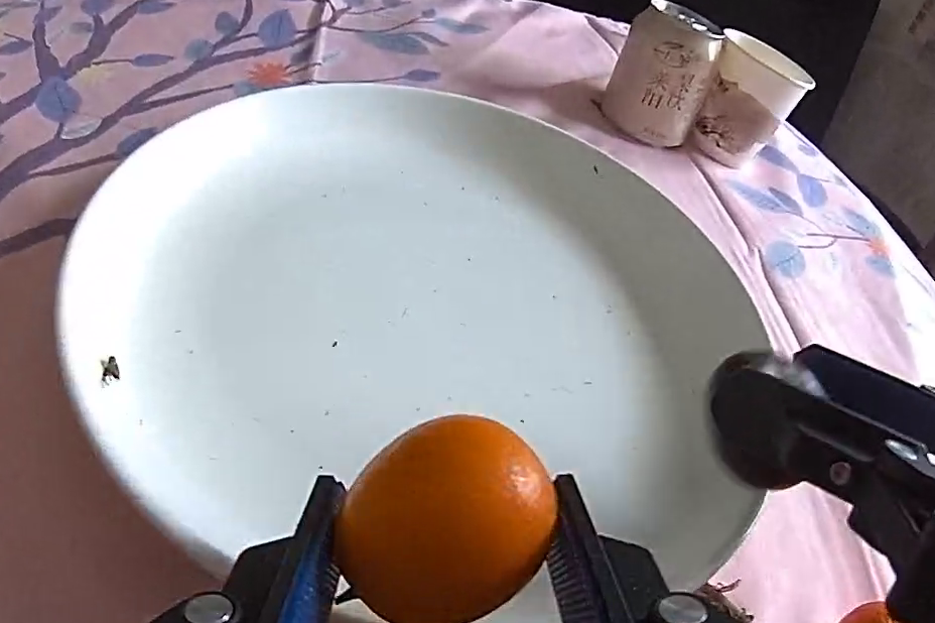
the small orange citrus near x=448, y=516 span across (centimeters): 3.9
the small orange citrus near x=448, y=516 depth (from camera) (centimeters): 9.6
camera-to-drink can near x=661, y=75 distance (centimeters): 35.1
